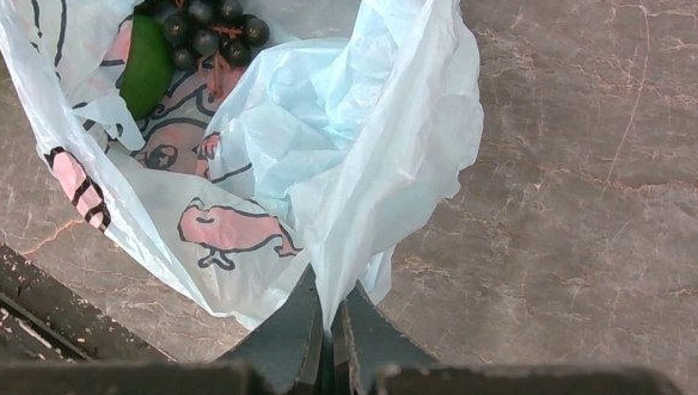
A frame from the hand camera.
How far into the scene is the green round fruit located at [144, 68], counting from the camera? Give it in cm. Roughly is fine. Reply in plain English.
29 centimetres.
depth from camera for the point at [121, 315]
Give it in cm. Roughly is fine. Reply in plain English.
Looks like 33 centimetres.
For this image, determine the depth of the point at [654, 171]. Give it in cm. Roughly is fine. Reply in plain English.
Estimated at 29 centimetres.
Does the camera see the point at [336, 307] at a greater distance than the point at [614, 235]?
No
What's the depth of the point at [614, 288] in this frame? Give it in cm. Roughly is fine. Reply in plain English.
Somewhere near 28 centimetres.
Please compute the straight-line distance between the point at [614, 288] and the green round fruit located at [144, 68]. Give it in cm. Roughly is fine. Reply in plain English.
Close to 29 centimetres.
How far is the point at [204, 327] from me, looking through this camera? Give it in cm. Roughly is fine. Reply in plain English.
The depth is 31 centimetres.
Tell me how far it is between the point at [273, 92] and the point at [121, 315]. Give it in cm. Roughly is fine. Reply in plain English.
It comes to 18 centimetres.
